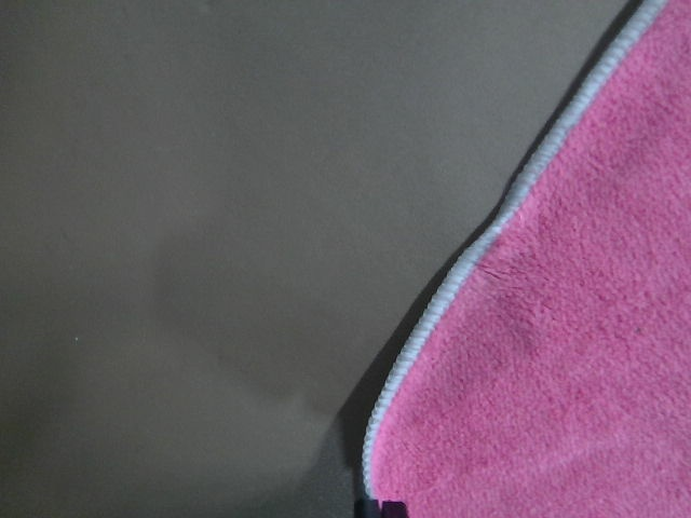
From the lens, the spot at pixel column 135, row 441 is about 18.2 cm away.
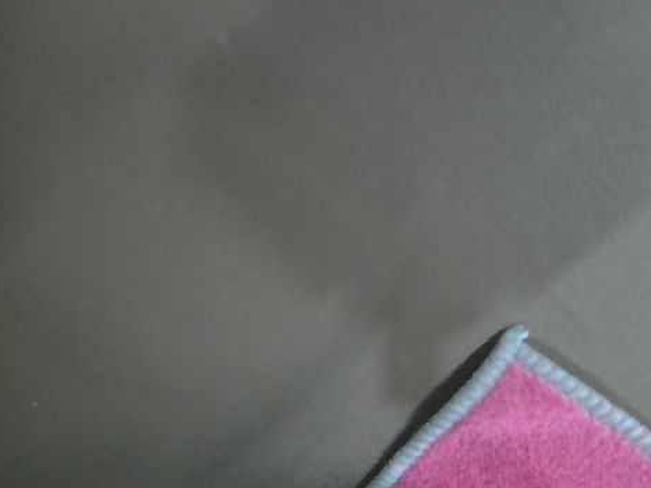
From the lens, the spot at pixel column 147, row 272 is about 19.7 cm away.
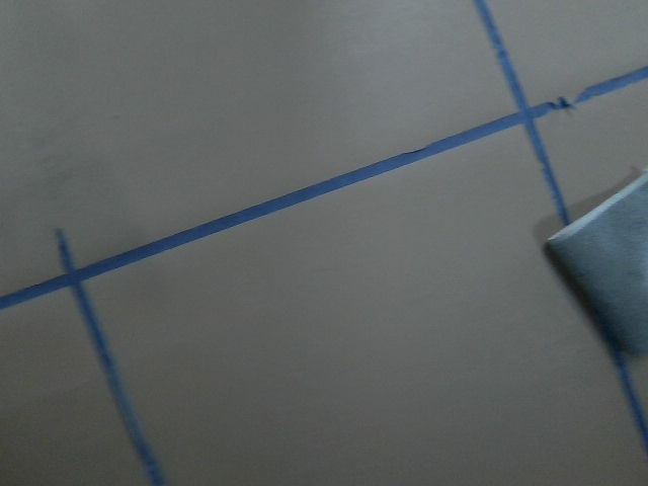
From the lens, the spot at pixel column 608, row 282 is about 39.9 cm away.
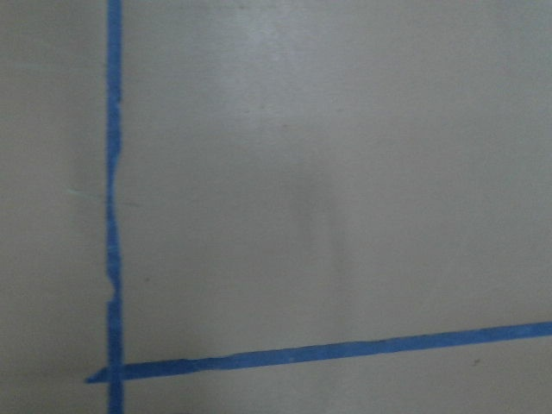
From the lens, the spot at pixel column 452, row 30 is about 29.9 cm away.
